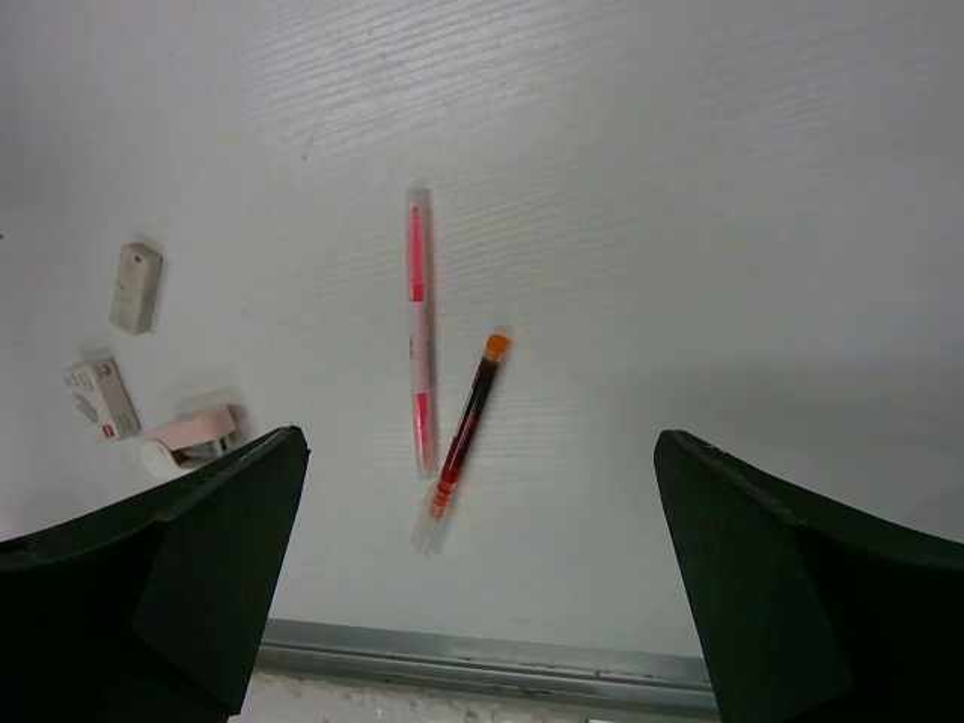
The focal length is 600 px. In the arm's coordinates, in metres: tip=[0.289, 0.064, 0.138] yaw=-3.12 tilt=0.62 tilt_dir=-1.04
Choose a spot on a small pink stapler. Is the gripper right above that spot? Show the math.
Small pink stapler: at (178, 448)
Going straight down, the gripper lands at: (581, 314)
Error right in the image ~ -0.236 m
Error up in the image ~ -0.094 m
Image right, in the arm's axes = (cos(yaw), sin(yaw)) = (cos(-3.12), sin(-3.12)) = (-1.000, -0.022)
Image up, in the arm's axes = (-sin(yaw), cos(yaw)) = (0.022, -1.000)
Move = error right * image right + error up * image up = -0.236 * (-1.000, -0.022) + (-0.094) * (0.022, -1.000) = (0.234, 0.099) m
Goal = tip + move = (0.289, 0.064) + (0.234, 0.099) = (0.523, 0.163) m
Length of the move = sqrt(0.234**2 + 0.099**2) = 0.254 m
Lined up (within 0.02 m)? 0.254 >= 0.02, so no
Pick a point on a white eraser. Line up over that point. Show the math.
White eraser: at (139, 270)
Going straight down, the gripper lands at: (581, 314)
Error right in the image ~ -0.254 m
Error up in the image ~ 0.011 m
Image right, in the arm's axes = (cos(yaw), sin(yaw)) = (cos(-3.12), sin(-3.12)) = (-1.000, -0.022)
Image up, in the arm's axes = (-sin(yaw), cos(yaw)) = (0.022, -1.000)
Move = error right * image right + error up * image up = -0.254 * (-1.000, -0.022) + 0.011 * (0.022, -1.000) = (0.254, -0.005) m
Goal = tip + move = (0.289, 0.064) + (0.254, -0.005) = (0.543, 0.059) m
Length of the move = sqrt(0.254**2 + (-0.005)**2) = 0.254 m
Lined up before moving (within 0.02 m)? 0.254 >= 0.02, so no
